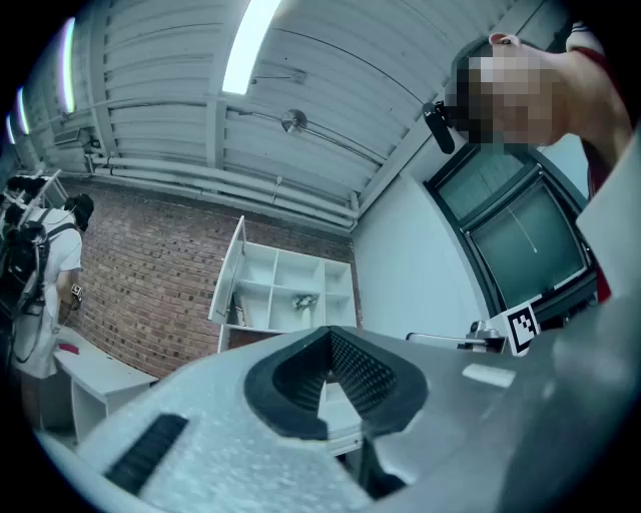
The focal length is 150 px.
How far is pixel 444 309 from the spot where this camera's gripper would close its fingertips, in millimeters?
1156

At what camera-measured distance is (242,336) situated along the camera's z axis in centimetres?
104.7

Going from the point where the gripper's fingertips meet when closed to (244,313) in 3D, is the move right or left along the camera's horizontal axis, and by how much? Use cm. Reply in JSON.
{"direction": "left", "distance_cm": 55.4}

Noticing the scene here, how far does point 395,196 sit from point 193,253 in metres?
2.122

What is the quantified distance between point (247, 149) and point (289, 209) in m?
0.832

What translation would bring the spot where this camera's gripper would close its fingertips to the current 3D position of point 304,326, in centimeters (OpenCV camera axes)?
(-15.2, 51.6, 101.6)

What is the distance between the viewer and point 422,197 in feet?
3.752

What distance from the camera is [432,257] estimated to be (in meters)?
1.022

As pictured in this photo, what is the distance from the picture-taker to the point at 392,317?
1251 millimetres

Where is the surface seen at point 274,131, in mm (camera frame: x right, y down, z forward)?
(-483, -1233, 1230)

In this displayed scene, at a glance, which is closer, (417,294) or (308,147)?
(417,294)

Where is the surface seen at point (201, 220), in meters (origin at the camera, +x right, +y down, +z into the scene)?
(-1.299, -0.360, 1.343)

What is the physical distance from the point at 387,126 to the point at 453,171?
33.03 inches

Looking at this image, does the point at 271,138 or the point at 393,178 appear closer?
the point at 271,138

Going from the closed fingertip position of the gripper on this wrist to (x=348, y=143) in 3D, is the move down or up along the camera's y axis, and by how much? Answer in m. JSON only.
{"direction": "up", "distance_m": 1.210}

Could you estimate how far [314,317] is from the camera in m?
1.197

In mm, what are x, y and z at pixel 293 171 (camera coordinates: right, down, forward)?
(-345, -979, 1638)

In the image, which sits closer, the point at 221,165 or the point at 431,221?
the point at 431,221

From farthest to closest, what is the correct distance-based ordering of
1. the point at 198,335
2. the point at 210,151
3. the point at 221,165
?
1. the point at 221,165
2. the point at 210,151
3. the point at 198,335

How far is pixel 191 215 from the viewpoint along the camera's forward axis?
4.305ft

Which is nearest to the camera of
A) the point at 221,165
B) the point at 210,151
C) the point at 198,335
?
the point at 198,335

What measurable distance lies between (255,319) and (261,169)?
5.269 feet

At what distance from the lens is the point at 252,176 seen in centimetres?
160.9

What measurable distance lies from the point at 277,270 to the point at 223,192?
1.075m

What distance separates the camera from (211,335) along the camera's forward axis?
0.943m

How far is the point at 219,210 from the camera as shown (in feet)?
4.901

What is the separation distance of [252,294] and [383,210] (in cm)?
161.4
